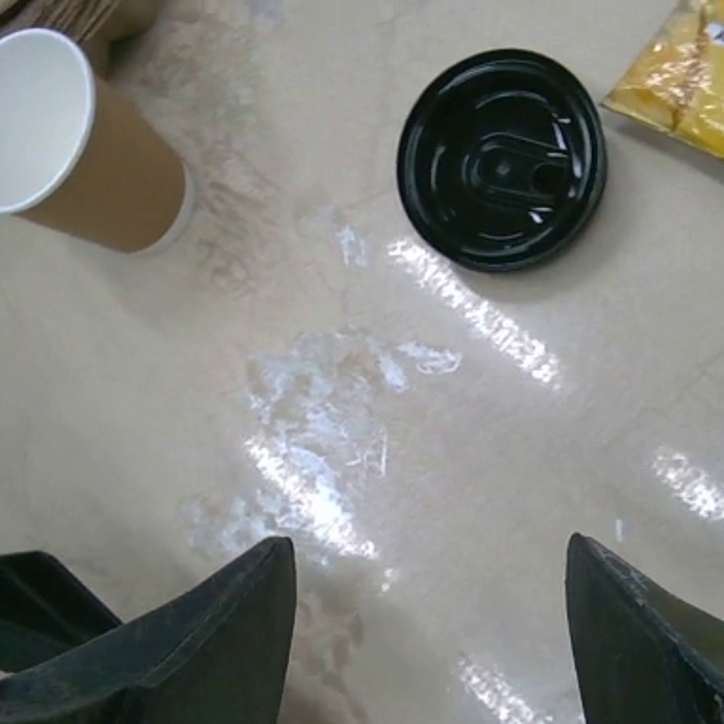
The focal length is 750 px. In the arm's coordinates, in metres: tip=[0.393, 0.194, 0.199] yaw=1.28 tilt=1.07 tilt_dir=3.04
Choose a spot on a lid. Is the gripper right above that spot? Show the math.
Lid: at (501, 150)
Where the gripper would land: (573, 571)
Gap right in the picture ≈ -0.021 m
Gap up in the picture ≈ 0.185 m
Picture right, in the arm's axes = (cos(yaw), sin(yaw)) = (cos(1.28), sin(1.28)) = (0.287, 0.958)
Picture up, in the arm's axes = (-sin(yaw), cos(yaw)) = (-0.958, 0.287)
Move = gap right × picture right + gap up × picture up = -0.021 × (0.287, 0.958) + 0.185 × (-0.958, 0.287) = (-0.183, 0.033) m
Target = tip + move = (0.393, 0.194) + (-0.183, 0.033) = (0.210, 0.227) m
Length of the move = √((-0.183)² + 0.033²) = 0.186 m
Lined up (within 0.02 m)? 0.186 ≥ 0.02, so no
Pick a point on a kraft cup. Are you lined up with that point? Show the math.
Kraft cup: at (48, 148)
Where the gripper would land: (573, 571)
Gap right in the picture ≈ -0.215 m
Gap up in the picture ≈ 0.189 m
Picture right, in the arm's axes = (cos(yaw), sin(yaw)) = (cos(1.28), sin(1.28)) = (0.287, 0.958)
Picture up, in the arm's axes = (-sin(yaw), cos(yaw)) = (-0.958, 0.287)
Move = gap right × picture right + gap up × picture up = -0.215 × (0.287, 0.958) + 0.189 × (-0.958, 0.287) = (-0.243, -0.152) m
Target = tip + move = (0.393, 0.194) + (-0.243, -0.152) = (0.150, 0.042) m
Length of the move = √((-0.243)² + (-0.152)²) = 0.287 m
Lined up (within 0.02 m)? 0.287 ≥ 0.02, so no
